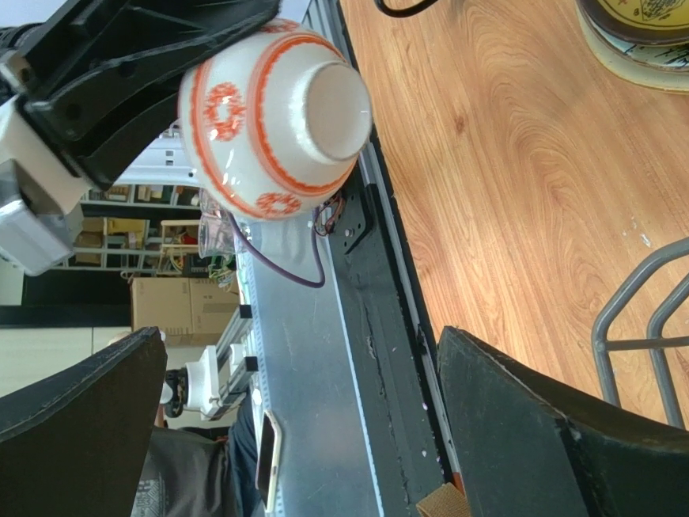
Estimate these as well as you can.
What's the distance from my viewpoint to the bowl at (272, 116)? Approximately 240mm.
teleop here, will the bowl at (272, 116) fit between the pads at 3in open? No
